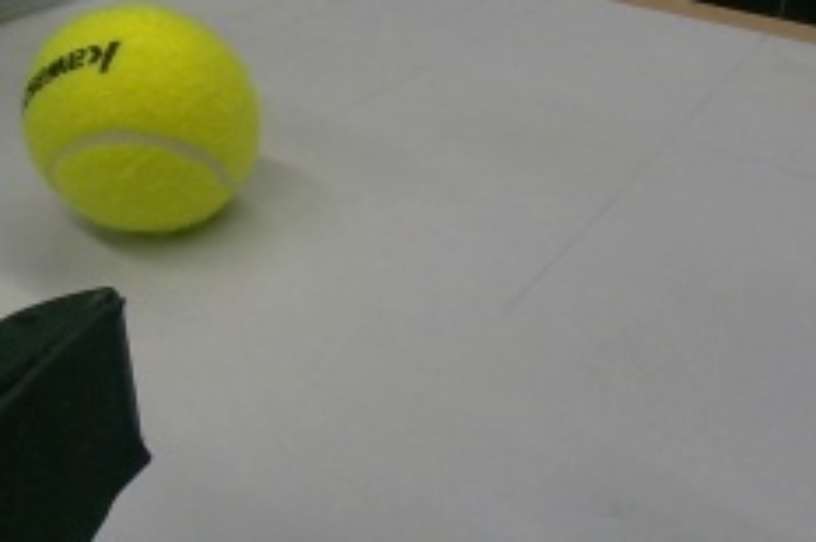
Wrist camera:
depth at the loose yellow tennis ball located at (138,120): 7.8 inches.
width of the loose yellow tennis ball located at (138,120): 2.4 inches.
